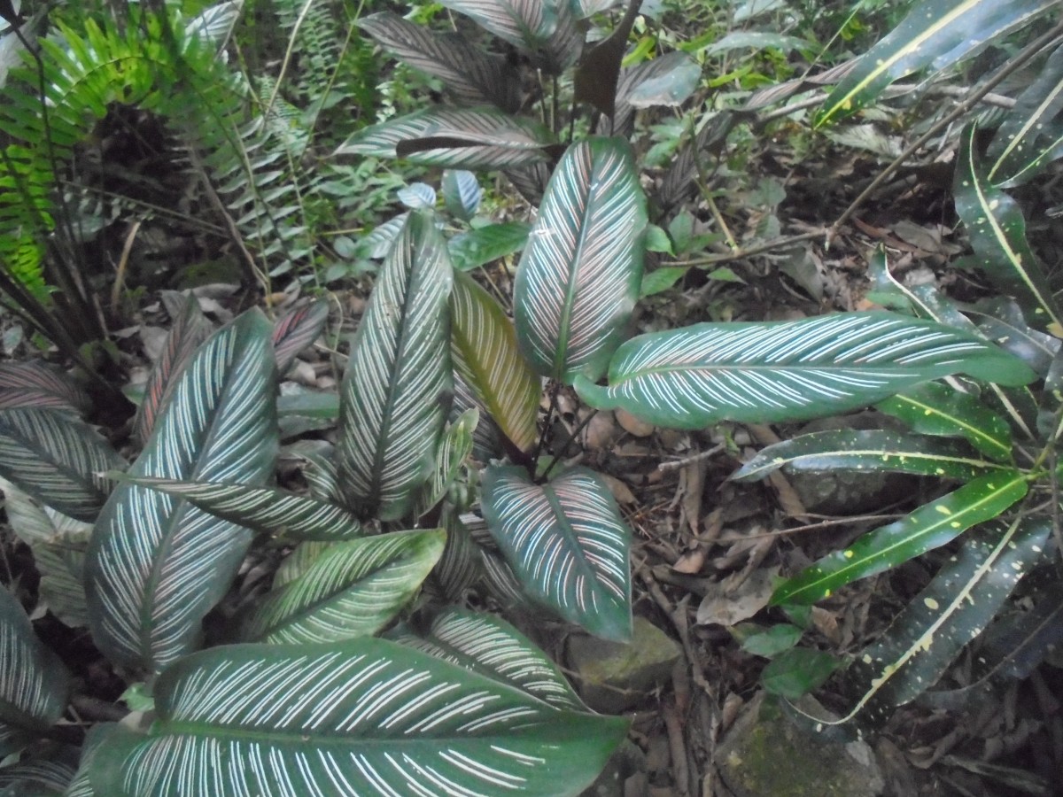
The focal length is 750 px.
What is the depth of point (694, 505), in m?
0.66
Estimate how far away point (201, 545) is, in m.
0.46
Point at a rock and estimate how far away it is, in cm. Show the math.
Position in the image: (622, 666)
Edges: (576, 682), (679, 647)
Apparent span = √((679 − 576)² + (682 − 647)²) = 109 px
Physical span ≈ 8.1 cm
Distance = focal length × physical span ÷ apparent span = 750 × 8.1 ÷ 109 = 55.7 cm
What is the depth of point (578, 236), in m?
0.52
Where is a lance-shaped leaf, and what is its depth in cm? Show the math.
Position in the image: (787, 367)
Edges: (576, 386), (1020, 360)
Apparent span = √((1020 − 576)² + (386 − 360)²) = 445 px
Physical span ≈ 24.0 cm
Distance = focal length × physical span ÷ apparent span = 750 × 24.0 ÷ 445 = 40.4 cm
